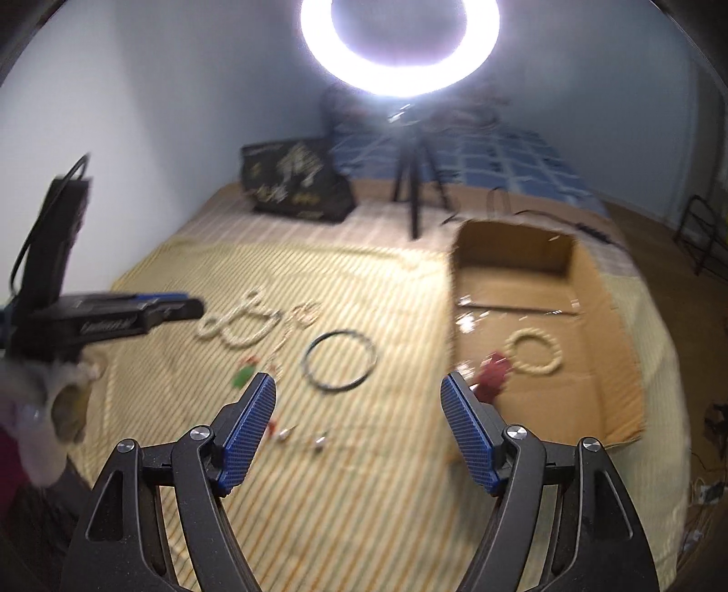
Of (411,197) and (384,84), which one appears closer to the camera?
(384,84)

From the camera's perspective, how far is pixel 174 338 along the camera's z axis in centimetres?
32.0

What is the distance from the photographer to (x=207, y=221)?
0.563 m

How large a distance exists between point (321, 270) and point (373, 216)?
0.530 ft

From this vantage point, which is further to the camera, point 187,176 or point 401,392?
point 187,176

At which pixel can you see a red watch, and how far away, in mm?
(493, 373), 173 mm

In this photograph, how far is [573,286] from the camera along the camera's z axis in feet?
0.900

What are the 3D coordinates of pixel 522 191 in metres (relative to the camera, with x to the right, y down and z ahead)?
(0.380, -0.257, 0.534)

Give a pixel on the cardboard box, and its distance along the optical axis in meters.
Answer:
(587, 364), 0.215 meters

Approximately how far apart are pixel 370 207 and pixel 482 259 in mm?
243

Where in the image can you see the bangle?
[341, 359]

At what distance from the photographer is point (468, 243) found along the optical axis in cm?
32.5

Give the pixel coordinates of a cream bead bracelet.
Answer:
[532, 353]

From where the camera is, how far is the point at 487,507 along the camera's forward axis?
155 mm

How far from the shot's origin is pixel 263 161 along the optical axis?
46.7cm

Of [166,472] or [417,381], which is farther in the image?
[417,381]

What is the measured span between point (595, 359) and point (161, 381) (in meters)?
0.496

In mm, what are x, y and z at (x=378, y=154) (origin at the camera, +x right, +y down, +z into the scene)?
(62, -450, 770)

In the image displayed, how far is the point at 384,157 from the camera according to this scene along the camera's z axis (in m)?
0.744

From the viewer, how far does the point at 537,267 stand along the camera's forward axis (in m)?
0.315

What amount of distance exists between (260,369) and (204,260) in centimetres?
27.1
